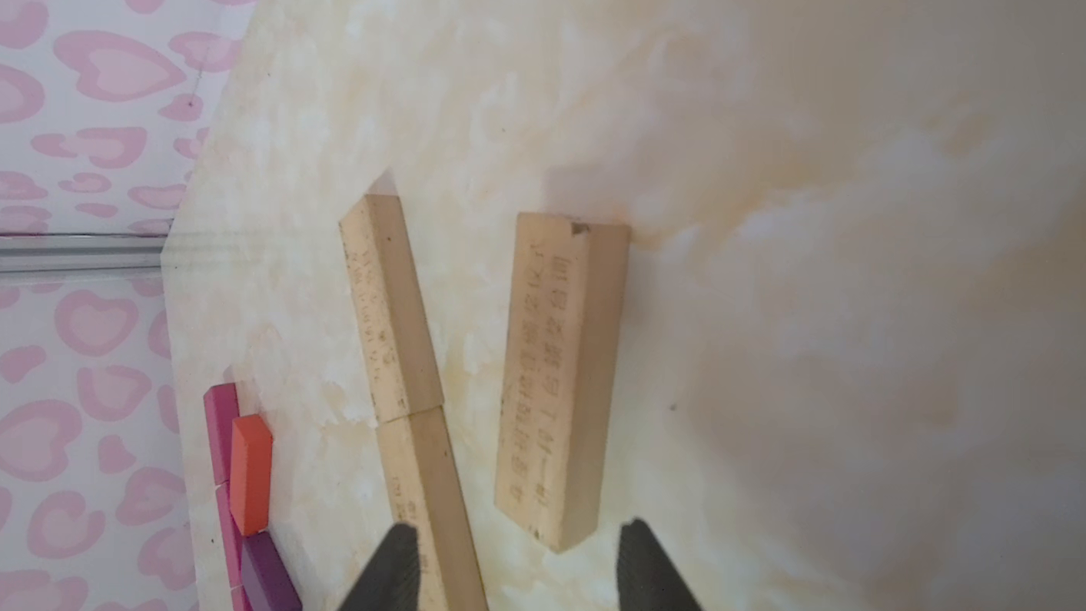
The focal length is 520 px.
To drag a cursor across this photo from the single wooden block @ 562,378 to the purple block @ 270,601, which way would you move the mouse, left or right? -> left
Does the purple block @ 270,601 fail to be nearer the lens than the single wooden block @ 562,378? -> yes
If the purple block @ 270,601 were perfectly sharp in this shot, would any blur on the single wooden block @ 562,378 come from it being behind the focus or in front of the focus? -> in front of the focus
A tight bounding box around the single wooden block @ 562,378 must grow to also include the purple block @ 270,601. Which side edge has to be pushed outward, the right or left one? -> left
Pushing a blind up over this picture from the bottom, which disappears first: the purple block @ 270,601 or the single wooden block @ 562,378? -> the purple block
